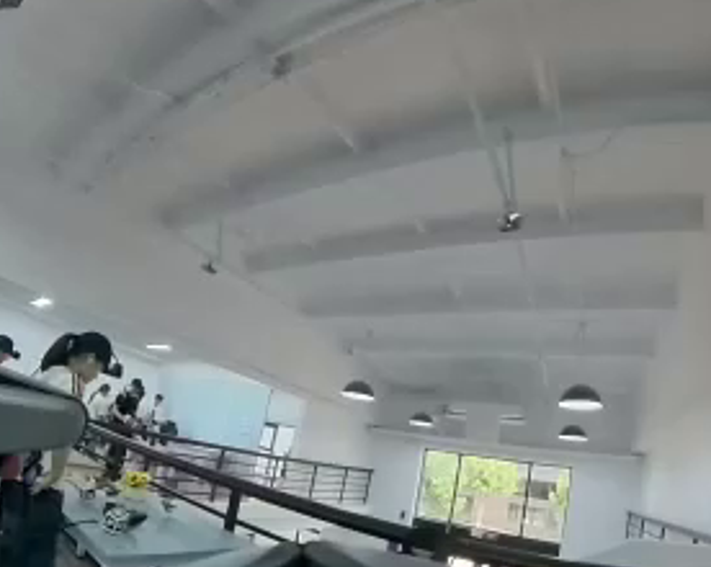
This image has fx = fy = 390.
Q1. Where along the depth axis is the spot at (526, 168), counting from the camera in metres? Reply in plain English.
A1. Depth: 3.2 meters.

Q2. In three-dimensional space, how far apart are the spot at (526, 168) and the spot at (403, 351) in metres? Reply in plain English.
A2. Estimated: 3.9 meters.

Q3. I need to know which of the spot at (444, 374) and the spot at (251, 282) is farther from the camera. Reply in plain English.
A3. The spot at (444, 374) is deeper.

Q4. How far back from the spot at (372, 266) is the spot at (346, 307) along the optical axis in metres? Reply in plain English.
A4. Something like 0.9 meters.

